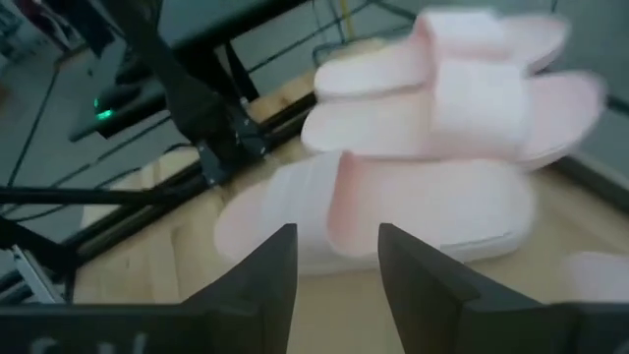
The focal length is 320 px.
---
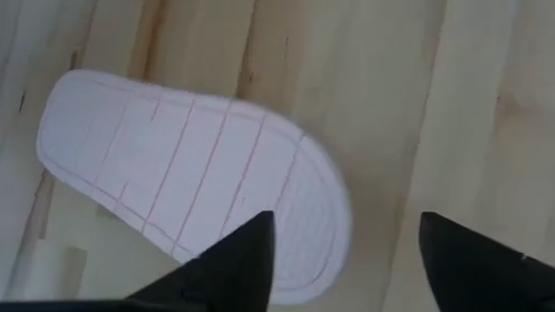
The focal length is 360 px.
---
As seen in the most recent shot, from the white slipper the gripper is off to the right.
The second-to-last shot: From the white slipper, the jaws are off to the left as seen in the photo.
